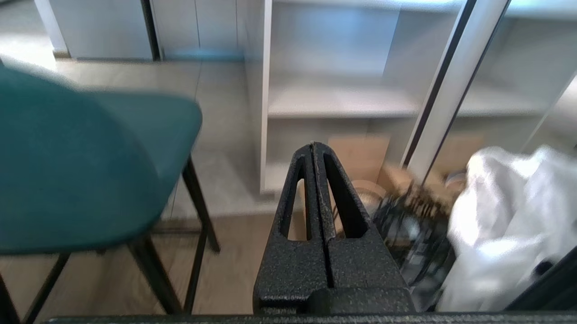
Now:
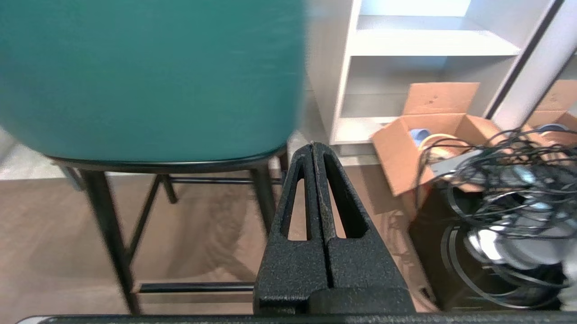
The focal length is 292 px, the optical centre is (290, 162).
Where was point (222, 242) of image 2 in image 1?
[144, 296]
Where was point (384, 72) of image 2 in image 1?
[318, 120]
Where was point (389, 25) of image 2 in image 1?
[310, 84]
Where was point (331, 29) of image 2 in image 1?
[256, 87]
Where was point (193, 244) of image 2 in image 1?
[113, 298]
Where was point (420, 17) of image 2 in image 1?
[342, 75]
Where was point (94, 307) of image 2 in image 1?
out of view
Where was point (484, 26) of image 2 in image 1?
[396, 84]
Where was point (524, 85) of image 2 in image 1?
[427, 140]
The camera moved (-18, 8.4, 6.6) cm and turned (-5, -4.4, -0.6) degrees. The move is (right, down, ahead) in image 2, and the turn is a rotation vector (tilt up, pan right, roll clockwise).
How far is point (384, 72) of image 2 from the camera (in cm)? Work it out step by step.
Same point in image 1: (318, 120)
Lens distortion: small
Without the rotation = (318, 120) rotated by (5, 4.4, 0.6) degrees = (342, 93)
Disparity in x = 342 - 384 = -42 px
Pixels from centre = 342 - 290 = 52 px
Depth = (focal length · move right - pixels from centre · move ahead) / disparity = (292 · (-18) - 52 · 6.6) / (-42) = (-5256 - 343.2) / (-42) = -5599.2 / (-42) = 133.3 cm
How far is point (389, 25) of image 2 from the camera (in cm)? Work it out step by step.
Same point in image 1: (310, 84)
Lens distortion: small
Without the rotation = (310, 84) rotated by (5, 4.4, 0.6) degrees = (335, 56)
Disparity in x = 335 - 389 = -54 px
Pixels from centre = 335 - 290 = 45 px
Depth = (focal length · move right - pixels from centre · move ahead) / disparity = (292 · (-18) - 45 · 6.6) / (-54) = (-5256 - 297) / (-54) = -5553 / (-54) = 102.8 cm
